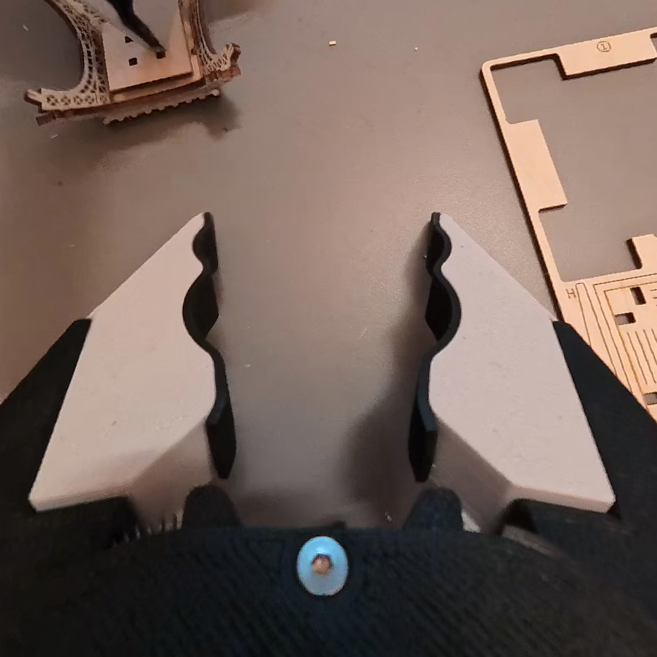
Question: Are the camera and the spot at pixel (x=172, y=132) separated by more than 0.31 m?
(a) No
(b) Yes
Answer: a

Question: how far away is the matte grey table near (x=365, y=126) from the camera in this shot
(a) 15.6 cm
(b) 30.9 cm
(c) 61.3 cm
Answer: a

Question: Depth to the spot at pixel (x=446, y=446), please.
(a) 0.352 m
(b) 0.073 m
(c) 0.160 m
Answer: b

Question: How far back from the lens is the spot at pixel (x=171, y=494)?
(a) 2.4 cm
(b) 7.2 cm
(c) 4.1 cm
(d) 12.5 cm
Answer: b

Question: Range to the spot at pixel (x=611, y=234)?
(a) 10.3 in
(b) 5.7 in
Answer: b

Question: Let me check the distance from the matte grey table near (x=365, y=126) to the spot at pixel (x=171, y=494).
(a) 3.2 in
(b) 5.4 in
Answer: b

